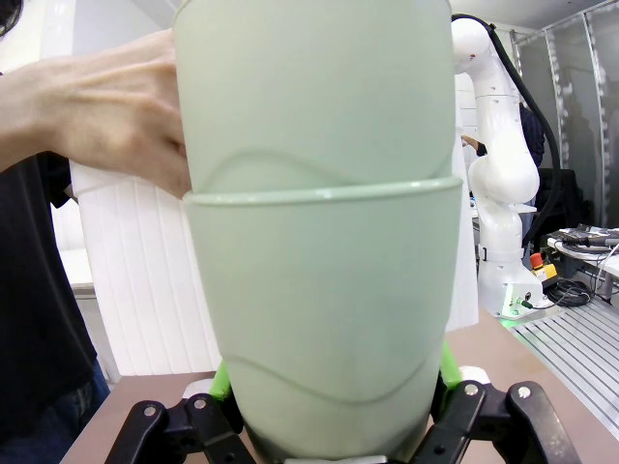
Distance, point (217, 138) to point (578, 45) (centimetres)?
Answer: I'd say 414.4 cm.
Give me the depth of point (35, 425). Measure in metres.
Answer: It's 0.359 m away.
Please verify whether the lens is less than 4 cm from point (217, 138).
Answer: No
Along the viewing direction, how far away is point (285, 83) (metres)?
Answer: Looks like 0.060 m.
